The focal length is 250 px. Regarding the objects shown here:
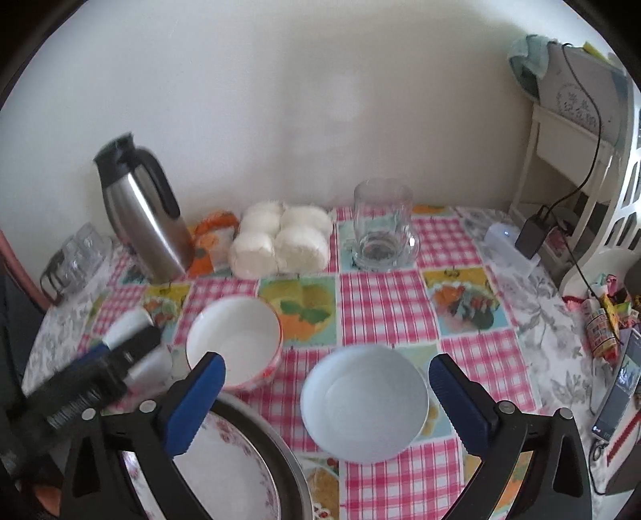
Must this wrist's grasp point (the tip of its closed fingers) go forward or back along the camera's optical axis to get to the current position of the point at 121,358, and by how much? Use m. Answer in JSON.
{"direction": "back", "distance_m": 0.034}

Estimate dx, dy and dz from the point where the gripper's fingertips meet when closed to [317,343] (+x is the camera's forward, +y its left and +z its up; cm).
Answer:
(16.5, 1.0, -3.9)

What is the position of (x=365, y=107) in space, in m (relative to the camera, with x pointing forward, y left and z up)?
(0.360, -0.075, 0.318)

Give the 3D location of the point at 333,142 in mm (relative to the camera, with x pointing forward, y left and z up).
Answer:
(415, -18, 266)

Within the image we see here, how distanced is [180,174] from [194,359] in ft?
1.371

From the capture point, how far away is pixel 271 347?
0.279 metres

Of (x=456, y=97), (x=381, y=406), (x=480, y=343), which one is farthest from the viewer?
(x=456, y=97)

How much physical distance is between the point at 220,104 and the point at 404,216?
1.263 feet

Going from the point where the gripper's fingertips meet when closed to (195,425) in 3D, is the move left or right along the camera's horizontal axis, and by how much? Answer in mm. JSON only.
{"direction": "left", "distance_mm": 49}

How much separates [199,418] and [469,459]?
0.873 feet

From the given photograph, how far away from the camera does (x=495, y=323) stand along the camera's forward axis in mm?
278

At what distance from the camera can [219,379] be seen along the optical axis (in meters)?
0.095

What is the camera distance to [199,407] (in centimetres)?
7.6

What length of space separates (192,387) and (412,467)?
0.763ft

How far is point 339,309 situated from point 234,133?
37.9 centimetres

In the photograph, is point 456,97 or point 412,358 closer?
point 412,358

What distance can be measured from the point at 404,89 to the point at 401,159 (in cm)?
15.0

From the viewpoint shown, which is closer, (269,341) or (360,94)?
(269,341)

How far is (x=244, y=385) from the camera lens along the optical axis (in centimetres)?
20.6

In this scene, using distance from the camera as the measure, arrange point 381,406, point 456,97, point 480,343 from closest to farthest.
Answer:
point 381,406 < point 480,343 < point 456,97

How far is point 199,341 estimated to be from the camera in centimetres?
25.2

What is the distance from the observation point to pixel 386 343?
28.5 centimetres

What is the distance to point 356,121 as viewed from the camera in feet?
1.250

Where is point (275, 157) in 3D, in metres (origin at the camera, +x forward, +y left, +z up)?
(0.433, 0.096, 0.246)

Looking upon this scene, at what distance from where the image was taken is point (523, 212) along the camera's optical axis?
438mm

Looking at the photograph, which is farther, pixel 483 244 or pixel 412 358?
pixel 483 244

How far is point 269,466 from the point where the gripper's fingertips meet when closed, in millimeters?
131
